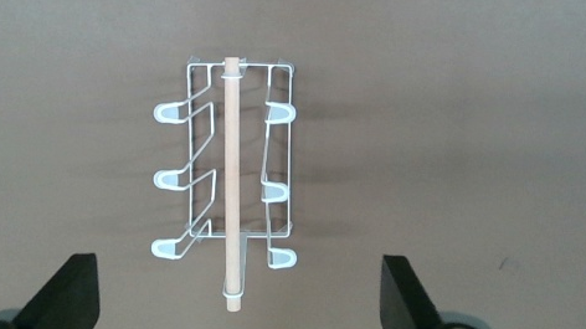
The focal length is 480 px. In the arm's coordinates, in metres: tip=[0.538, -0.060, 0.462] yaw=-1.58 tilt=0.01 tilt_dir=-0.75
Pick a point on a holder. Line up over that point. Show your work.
Holder: at (227, 171)
Where the gripper would land: (259, 121)
Gap right in the image ≈ -0.028 m
Gap up in the image ≈ -0.025 m
Image right, in the arm's axes = (cos(yaw), sin(yaw)) = (cos(-1.58), sin(-1.58)) = (-0.009, -1.000)
Image up, in the arm's axes = (-sin(yaw), cos(yaw)) = (1.000, -0.009)
Move = gap right × image right + gap up × image up = -0.028 × (-0.009, -1.000) + (-0.025) × (1.000, -0.009) = (-0.025, 0.028) m
Goal = tip + move = (0.538, -0.060) + (-0.025, 0.028) = (0.513, -0.032) m
Distance to move = √((-0.025)² + 0.028²) = 0.038 m
Lined up before moving (within 0.02 m)? 0.038 ≥ 0.02, so no
